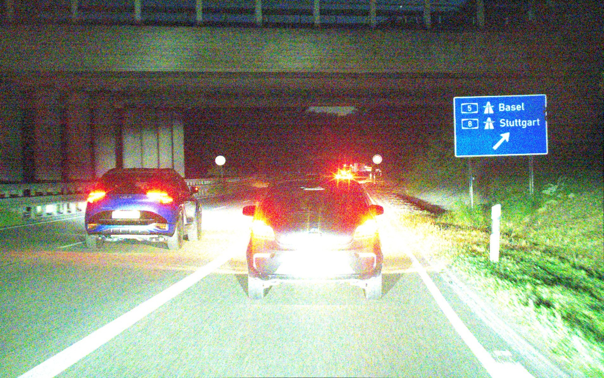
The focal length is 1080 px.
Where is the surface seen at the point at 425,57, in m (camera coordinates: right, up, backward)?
(4.26, 4.32, -36.65)

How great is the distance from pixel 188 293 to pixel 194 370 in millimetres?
5311

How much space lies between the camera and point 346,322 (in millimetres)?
10963

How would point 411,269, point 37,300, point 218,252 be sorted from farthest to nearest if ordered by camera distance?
1. point 218,252
2. point 411,269
3. point 37,300

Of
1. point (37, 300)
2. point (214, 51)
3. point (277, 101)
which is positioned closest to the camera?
point (37, 300)

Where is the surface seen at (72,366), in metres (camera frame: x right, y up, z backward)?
(-1.76, -1.39, -8.34)

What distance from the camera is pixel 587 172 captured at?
96.8ft

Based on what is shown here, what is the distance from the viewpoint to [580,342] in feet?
27.4

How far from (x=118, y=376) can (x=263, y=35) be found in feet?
91.9

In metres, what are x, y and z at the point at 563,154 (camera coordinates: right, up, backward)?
(7.69, 0.87, -31.43)

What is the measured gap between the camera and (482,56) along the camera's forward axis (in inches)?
1461

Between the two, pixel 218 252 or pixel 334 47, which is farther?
pixel 334 47

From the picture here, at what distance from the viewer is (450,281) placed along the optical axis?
15.0 m

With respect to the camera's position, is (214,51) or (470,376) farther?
(214,51)

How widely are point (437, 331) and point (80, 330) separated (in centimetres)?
344

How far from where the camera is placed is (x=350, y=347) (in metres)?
9.47

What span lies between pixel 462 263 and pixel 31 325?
24.9 feet

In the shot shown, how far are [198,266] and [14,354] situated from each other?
27.5 feet

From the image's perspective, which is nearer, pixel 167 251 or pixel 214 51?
pixel 167 251

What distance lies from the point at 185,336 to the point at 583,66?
19.8 meters

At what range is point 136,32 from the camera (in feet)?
112

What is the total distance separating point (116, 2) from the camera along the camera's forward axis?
34.5 metres

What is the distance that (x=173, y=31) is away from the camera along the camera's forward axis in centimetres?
3447
